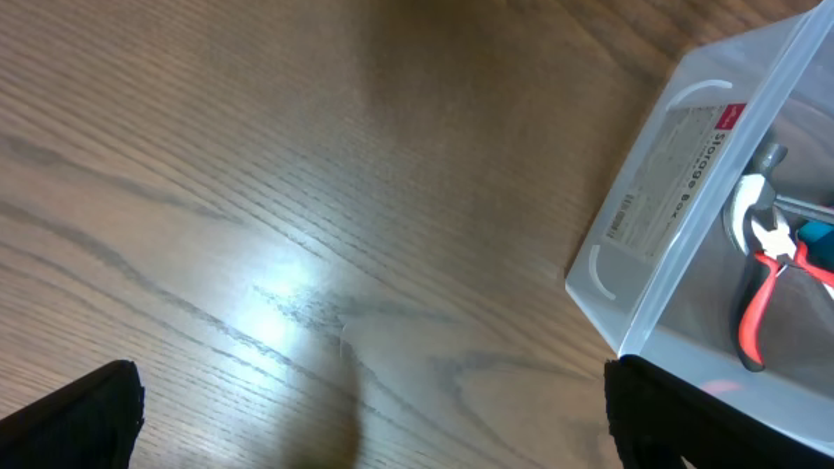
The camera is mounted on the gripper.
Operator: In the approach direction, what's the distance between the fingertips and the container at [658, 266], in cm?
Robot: roughly 9.3 cm
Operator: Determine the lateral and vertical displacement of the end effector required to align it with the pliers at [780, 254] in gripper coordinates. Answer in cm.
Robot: 24.1 cm right; 7.0 cm down
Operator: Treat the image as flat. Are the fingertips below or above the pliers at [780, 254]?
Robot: below
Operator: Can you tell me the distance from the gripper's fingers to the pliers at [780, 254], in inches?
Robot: roughly 11.9 in
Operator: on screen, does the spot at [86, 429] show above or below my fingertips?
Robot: below
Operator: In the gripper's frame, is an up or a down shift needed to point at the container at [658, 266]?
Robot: down
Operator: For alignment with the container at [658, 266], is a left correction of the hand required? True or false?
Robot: false
